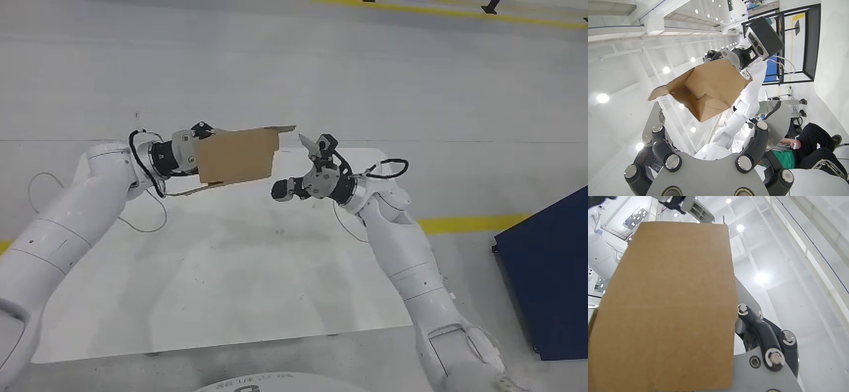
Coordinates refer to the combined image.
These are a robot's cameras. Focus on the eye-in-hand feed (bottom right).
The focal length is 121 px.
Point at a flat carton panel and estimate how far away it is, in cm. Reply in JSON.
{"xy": [673, 305], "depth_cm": 6.2}
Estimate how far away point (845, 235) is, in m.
3.431
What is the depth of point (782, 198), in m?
5.380
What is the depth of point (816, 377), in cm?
285.6
